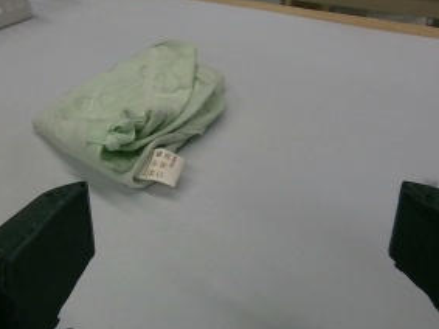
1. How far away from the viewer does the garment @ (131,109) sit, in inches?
8.5
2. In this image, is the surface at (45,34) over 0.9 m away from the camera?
No
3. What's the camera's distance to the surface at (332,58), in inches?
12.2
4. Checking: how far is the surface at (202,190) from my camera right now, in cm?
19.0
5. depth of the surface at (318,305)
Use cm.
13.8
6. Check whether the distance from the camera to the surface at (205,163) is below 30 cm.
Yes
